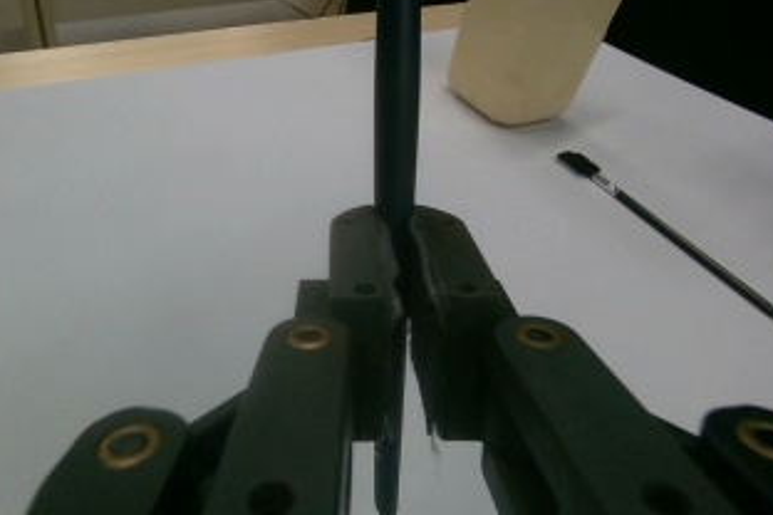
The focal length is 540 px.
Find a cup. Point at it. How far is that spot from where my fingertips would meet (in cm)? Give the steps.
Where the fingertips would meet: pixel (388, 253), depth ≈ 11.4 cm
Cup: pixel (543, 1), depth ≈ 34.9 cm
Forward = object depth - fingertip depth = 34.9 - 11.4 = 23.5 cm
Right of the fingertips ≈ 12.2 cm
Down from the fingertips ≈ -14.9 cm
Straight-line distance = √(forward² + right² + down²) = √(23.5² + 12.2² + (-14.9)²) = 30.4 cm
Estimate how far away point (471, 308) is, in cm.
7.1
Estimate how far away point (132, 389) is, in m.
0.200
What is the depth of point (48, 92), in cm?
34.3
